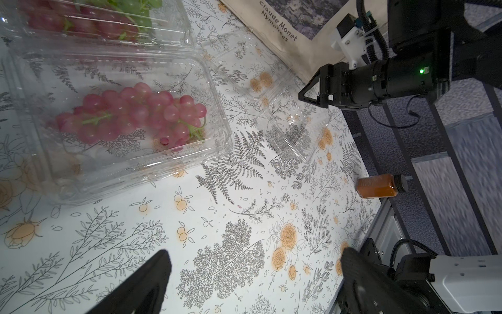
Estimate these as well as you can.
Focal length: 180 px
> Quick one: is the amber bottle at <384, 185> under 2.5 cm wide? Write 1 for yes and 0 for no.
0
